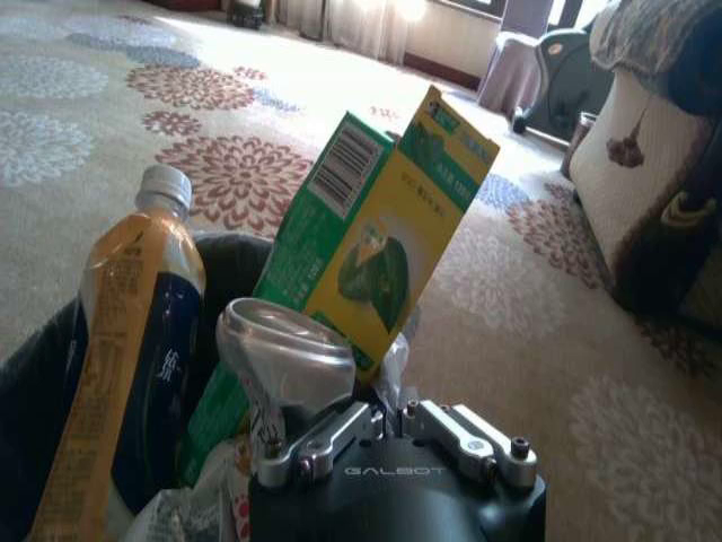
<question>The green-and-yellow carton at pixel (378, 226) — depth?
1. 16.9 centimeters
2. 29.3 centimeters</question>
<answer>1</answer>
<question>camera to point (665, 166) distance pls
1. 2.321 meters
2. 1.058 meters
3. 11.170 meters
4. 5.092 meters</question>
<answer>2</answer>
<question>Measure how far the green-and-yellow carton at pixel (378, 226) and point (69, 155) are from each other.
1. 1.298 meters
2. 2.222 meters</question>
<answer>1</answer>
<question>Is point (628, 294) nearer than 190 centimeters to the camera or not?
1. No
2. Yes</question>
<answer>2</answer>
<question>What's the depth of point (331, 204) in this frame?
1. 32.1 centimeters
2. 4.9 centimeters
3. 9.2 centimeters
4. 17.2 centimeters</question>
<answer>4</answer>
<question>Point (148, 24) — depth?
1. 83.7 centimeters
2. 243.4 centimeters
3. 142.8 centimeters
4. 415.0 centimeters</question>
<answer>2</answer>
